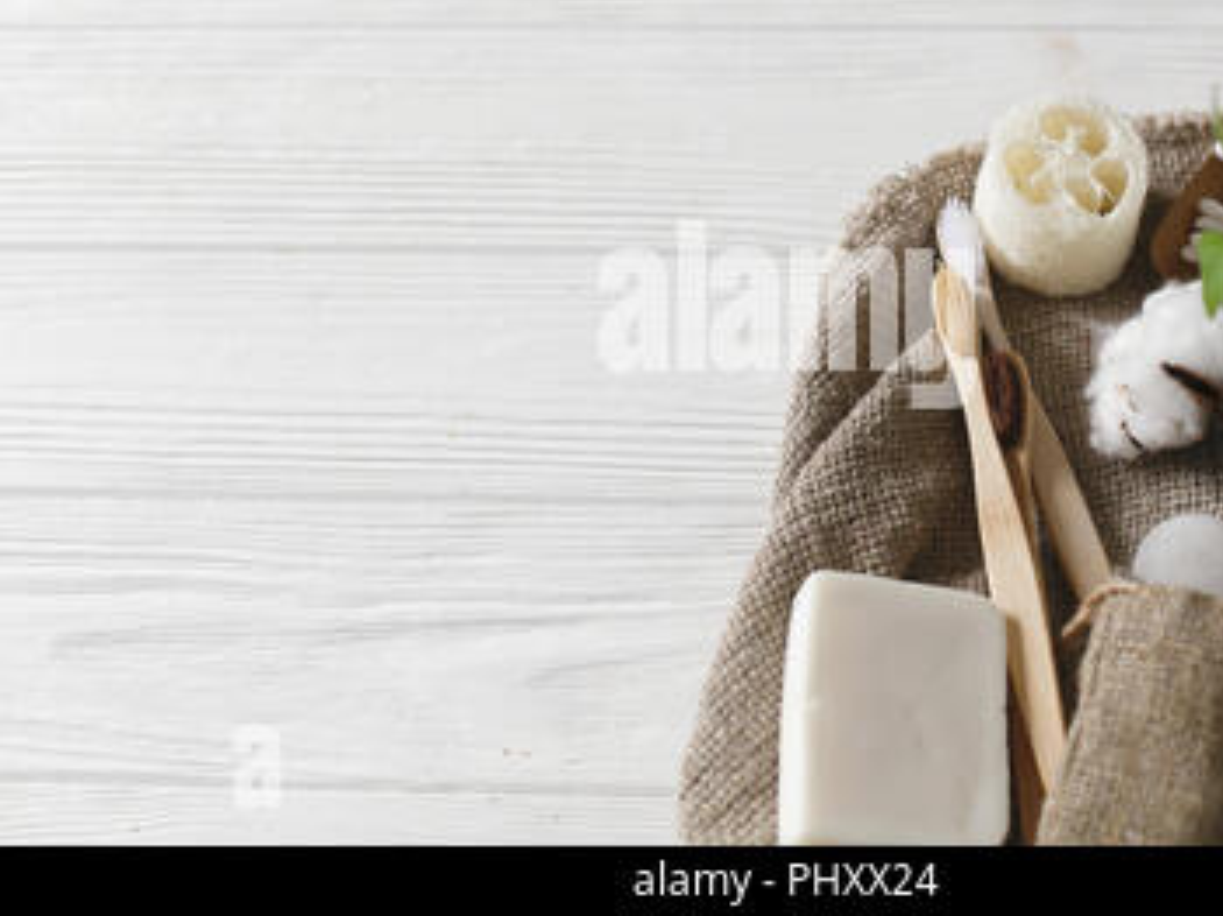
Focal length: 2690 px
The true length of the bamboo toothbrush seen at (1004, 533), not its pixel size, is 7.0 inches.
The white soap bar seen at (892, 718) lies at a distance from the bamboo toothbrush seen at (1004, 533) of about 3.6 inches.
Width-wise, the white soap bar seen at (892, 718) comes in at 2.8 inches.
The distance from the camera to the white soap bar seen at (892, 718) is 33.8 inches.
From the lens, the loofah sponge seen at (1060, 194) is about 37.3 inches away.
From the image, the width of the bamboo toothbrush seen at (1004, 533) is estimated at 0.6 inches.
